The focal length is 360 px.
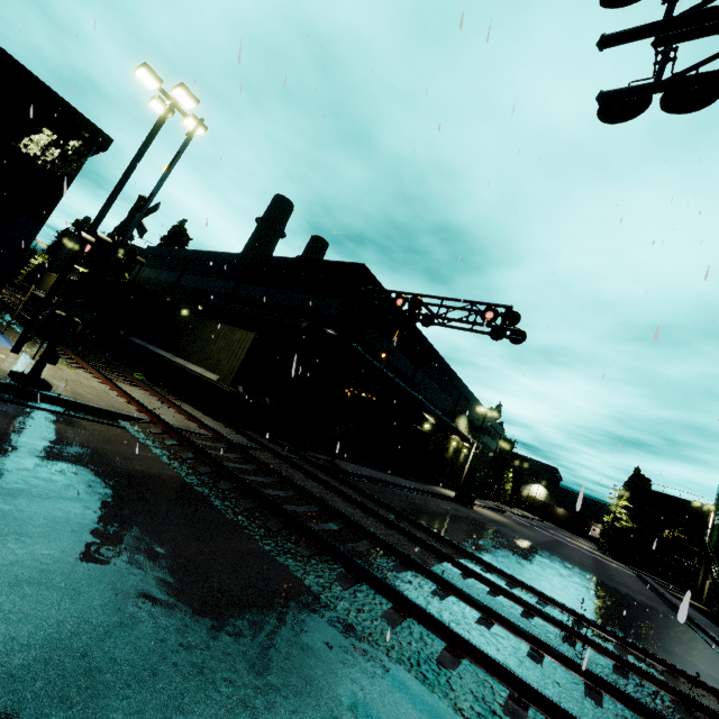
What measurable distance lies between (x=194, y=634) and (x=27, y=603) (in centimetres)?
136

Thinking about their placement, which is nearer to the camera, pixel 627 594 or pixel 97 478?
pixel 97 478

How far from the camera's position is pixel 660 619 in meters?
16.5

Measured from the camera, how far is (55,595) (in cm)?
308

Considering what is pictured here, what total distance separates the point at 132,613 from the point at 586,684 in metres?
6.38

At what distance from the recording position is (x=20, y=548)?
11.3 ft

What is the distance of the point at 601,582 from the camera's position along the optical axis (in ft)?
67.6

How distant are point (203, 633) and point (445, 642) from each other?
317 cm

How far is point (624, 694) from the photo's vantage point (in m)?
5.25

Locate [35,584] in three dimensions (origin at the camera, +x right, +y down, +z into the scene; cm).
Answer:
(-280, 194, 310)

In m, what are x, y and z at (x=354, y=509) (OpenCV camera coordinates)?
(-0.14, 4.09, 9.81)

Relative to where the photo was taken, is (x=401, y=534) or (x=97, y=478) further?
(x=401, y=534)

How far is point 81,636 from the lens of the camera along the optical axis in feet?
9.21

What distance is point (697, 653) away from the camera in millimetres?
12578

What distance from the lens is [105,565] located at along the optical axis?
3.73 metres

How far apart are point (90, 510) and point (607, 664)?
9394mm

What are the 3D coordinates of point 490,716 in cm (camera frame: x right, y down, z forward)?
(141, 385, 388)

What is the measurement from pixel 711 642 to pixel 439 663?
20.8 m

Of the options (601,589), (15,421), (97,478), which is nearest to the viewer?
(97,478)

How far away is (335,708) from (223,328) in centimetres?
1652

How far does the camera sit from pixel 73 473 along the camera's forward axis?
5449 mm

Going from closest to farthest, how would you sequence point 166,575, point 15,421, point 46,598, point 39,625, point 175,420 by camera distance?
point 39,625
point 46,598
point 166,575
point 15,421
point 175,420

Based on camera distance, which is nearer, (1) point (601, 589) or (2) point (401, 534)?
(2) point (401, 534)
